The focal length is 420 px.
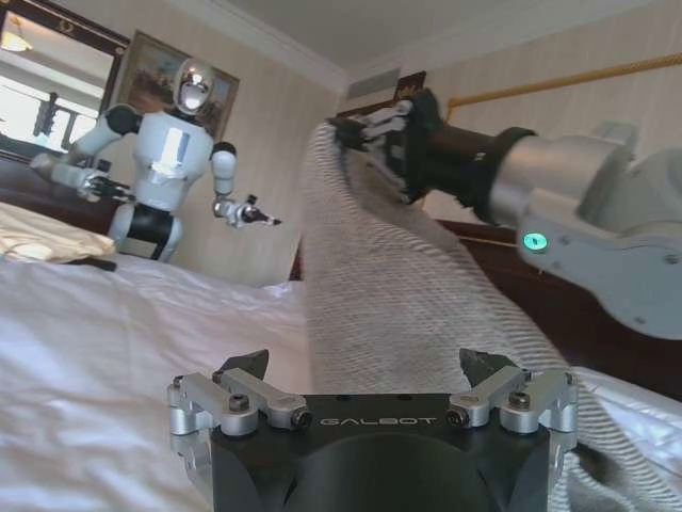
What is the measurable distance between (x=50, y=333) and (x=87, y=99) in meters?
3.001

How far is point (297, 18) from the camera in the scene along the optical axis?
3.261m

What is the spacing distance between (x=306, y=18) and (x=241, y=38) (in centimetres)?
59.8

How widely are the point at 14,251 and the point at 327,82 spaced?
3393mm

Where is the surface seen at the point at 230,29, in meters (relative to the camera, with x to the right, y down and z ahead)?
(-0.916, -1.885, 3.391)

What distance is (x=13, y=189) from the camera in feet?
8.102

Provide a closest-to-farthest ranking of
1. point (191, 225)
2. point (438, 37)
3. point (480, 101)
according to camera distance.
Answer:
point (480, 101) < point (438, 37) < point (191, 225)

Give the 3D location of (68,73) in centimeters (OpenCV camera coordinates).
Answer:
(-188.1, -128.9, 285.0)

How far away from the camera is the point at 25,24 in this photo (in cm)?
268.8

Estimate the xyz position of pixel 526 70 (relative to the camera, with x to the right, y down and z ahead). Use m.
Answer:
(1.011, -1.049, 2.300)

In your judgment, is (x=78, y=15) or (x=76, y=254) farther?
(x=78, y=15)

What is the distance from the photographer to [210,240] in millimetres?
3587

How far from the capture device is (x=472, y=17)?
8.742 ft

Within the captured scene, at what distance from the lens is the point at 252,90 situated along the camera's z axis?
3.558 metres

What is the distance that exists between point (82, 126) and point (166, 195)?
1802 mm

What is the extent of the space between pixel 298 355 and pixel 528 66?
220.5cm

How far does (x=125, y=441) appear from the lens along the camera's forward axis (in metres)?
0.402

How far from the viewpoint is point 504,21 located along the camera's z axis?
2489 millimetres

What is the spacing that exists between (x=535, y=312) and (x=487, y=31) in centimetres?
182.3

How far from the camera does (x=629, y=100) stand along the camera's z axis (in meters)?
1.817

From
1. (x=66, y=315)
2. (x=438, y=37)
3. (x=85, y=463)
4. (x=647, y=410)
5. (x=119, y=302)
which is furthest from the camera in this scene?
(x=438, y=37)

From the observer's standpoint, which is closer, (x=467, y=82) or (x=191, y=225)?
(x=467, y=82)

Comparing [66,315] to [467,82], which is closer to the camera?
[66,315]
